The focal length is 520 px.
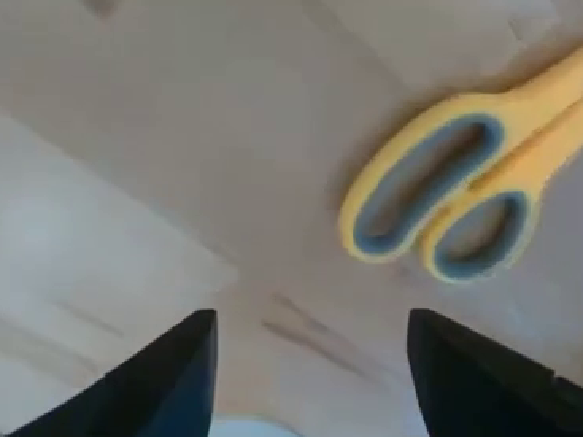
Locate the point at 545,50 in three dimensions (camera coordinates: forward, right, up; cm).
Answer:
(15.9, 7.6, 5.0)

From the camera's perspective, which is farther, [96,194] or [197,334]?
[96,194]

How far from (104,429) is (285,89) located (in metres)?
0.127

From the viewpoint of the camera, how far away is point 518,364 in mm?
77

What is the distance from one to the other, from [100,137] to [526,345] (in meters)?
0.205

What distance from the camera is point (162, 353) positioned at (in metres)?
0.078

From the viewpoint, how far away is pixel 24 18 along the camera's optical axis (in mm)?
148

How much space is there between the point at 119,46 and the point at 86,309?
118mm

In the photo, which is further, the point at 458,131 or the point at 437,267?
the point at 437,267

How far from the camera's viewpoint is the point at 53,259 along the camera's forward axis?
0.662ft

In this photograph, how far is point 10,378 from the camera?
0.810ft

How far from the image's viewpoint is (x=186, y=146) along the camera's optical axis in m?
0.174

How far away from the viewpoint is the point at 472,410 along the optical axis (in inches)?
3.24

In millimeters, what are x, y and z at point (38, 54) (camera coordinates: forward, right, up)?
(154, -77, 50)

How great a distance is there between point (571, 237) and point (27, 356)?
24.4 cm

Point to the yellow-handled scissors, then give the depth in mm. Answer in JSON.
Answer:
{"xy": [491, 170], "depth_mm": 177}

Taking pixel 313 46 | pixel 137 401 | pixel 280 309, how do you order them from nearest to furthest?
pixel 137 401, pixel 313 46, pixel 280 309

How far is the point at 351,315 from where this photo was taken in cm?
22.4
